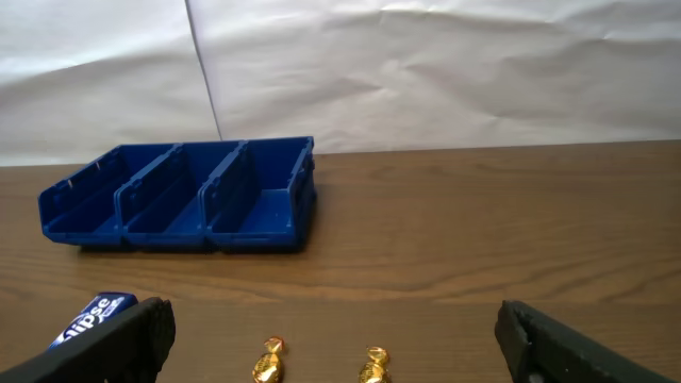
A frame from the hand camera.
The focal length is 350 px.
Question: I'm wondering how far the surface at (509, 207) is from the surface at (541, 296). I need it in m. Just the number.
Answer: 0.148

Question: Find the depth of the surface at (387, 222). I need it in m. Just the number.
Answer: 0.425

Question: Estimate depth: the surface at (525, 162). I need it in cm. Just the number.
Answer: 53.2

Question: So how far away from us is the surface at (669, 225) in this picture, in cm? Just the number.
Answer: 37.9

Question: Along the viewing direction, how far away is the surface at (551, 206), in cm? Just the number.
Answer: 42.6

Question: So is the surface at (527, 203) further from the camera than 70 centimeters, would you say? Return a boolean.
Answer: false

